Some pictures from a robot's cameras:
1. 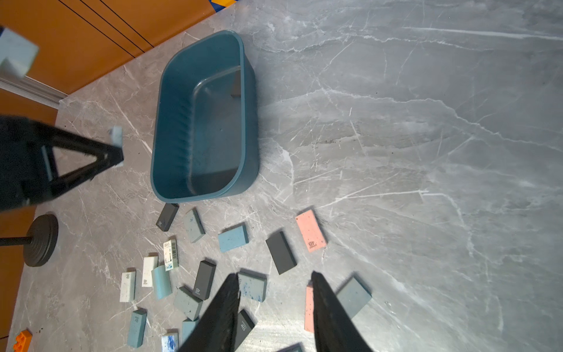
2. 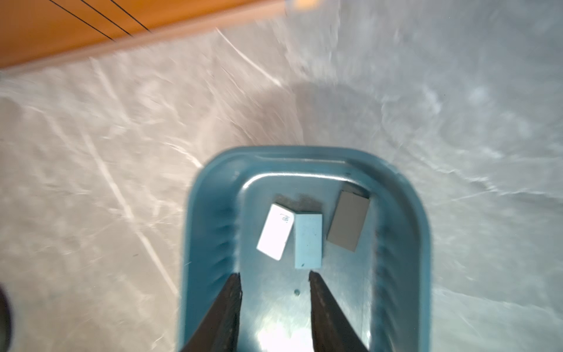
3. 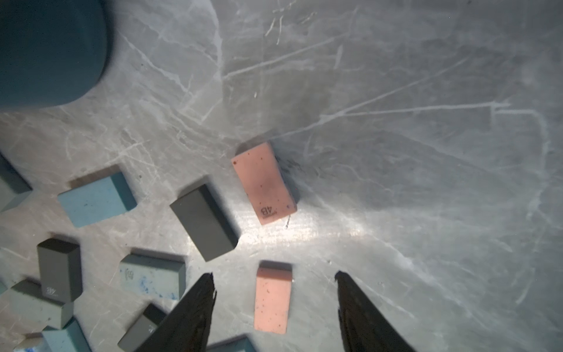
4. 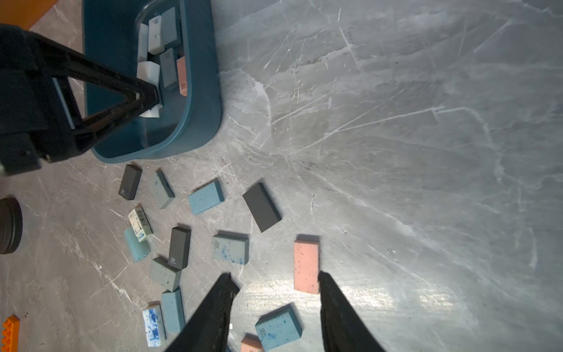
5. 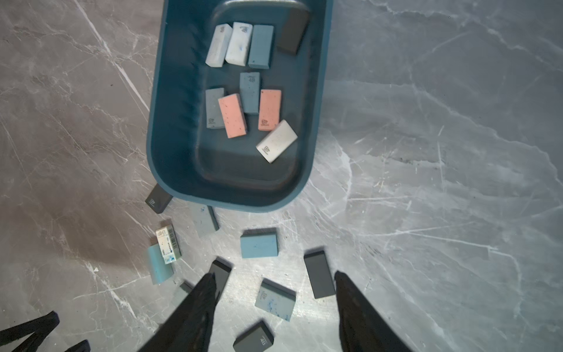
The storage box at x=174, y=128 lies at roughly 0.222 m from the camera.
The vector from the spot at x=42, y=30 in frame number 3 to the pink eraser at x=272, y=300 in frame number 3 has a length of 0.175 m.
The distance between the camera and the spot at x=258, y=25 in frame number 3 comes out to 0.107 m.
